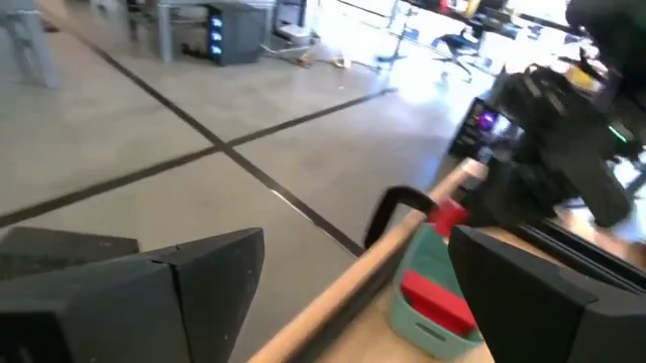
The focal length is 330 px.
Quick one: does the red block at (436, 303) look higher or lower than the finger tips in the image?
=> lower
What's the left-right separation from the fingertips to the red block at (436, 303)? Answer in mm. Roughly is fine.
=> right 112 mm
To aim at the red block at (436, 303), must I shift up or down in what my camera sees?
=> down
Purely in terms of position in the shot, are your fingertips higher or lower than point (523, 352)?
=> higher
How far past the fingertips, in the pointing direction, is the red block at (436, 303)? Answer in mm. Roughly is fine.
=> 201 mm
